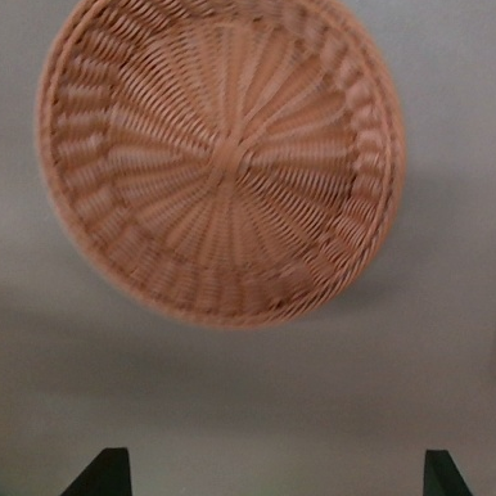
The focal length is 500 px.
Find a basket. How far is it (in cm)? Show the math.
Pixel: (221, 145)
Endpoints: (40, 154), (404, 154)
Apparent size = 404 - 40 = 364 px
True size: about 28.8 cm
Depth = focal length * true size / apparent size = 500 * 28.8 / 364 = 39.6 cm
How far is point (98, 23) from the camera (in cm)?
36.3
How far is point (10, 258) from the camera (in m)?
0.490
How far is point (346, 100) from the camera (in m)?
0.409
